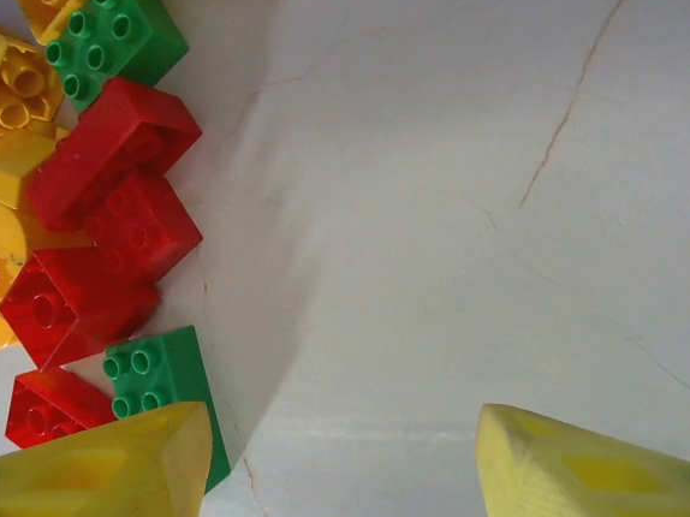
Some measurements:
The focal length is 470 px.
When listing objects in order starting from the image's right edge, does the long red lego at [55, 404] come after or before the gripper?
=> after
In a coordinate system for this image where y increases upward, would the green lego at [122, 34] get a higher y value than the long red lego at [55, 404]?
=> yes
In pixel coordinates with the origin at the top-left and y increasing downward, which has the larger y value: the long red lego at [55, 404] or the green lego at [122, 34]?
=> the long red lego
